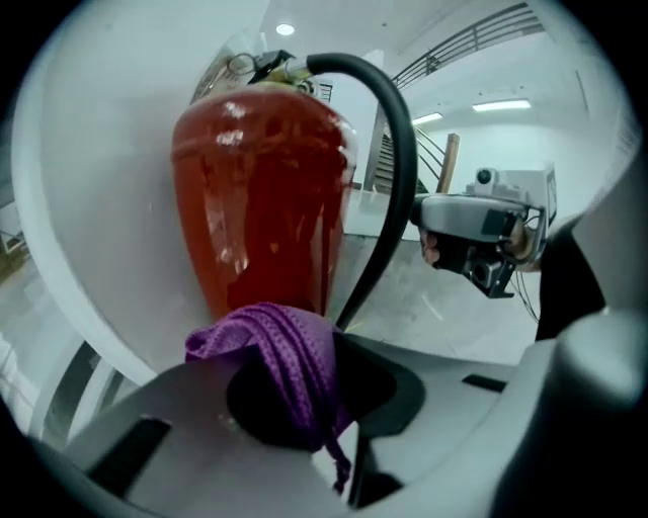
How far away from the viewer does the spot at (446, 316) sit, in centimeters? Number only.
33.8

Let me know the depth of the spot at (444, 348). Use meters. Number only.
0.334

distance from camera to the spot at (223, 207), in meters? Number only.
0.070

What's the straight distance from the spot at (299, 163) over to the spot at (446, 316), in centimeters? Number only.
48.8

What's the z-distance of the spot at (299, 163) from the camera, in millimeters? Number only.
67

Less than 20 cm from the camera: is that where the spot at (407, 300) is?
no

